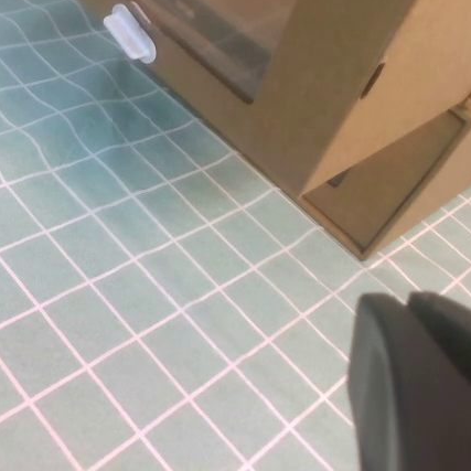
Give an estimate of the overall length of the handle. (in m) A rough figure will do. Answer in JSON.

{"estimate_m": 0.04}

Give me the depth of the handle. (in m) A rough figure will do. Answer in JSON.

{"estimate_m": 0.36}

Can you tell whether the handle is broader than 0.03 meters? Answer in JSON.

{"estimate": false}

